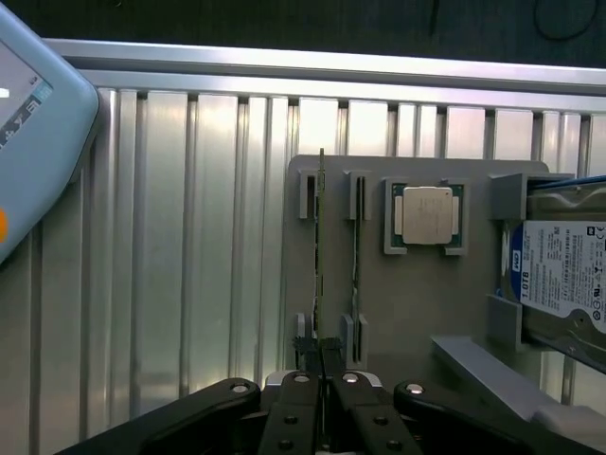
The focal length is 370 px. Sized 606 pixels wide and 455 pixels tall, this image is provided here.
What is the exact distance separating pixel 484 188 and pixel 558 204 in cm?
6.9

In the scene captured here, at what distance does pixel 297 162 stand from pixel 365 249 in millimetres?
86

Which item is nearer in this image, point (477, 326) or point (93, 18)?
point (477, 326)

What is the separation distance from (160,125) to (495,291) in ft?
0.98

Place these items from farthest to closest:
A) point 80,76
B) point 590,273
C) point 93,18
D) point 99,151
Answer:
point 93,18 → point 99,151 → point 80,76 → point 590,273

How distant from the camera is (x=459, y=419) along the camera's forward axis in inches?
3.43

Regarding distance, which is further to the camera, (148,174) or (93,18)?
(93,18)

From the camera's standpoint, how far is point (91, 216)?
294 millimetres

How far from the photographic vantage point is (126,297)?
0.973 ft

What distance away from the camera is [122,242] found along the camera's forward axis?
0.29 m

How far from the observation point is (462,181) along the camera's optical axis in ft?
0.93

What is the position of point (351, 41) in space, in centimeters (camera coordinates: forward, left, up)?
(114.2, -15.3, 58.7)

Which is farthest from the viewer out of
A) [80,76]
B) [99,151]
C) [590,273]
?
[99,151]

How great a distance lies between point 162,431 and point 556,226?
0.806 ft

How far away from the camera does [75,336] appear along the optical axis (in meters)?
0.30

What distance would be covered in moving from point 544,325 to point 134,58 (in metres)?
0.35

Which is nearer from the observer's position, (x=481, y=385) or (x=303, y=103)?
(x=481, y=385)

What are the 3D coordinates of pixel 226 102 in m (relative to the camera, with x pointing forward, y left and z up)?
(0.295, 0.060, 0.102)

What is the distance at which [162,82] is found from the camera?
29.2cm

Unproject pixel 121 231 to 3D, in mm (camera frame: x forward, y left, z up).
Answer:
(295, 144, 0)

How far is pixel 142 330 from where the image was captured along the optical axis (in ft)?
0.98

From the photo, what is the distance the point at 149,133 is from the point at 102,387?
8.17 inches

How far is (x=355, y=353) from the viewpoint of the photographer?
275mm
